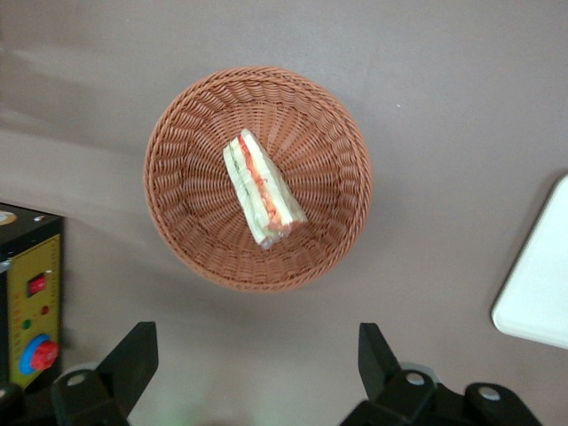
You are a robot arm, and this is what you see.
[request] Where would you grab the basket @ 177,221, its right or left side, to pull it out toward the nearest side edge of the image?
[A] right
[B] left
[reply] [B]
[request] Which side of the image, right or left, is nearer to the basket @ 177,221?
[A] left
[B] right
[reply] [A]
